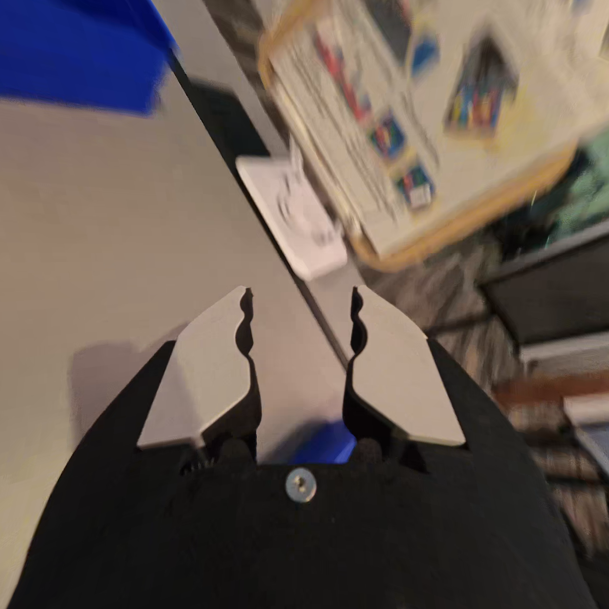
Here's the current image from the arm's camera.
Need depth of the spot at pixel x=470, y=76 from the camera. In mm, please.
263
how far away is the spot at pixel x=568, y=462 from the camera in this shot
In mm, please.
3148
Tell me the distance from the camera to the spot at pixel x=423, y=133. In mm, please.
288
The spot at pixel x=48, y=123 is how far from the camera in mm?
282
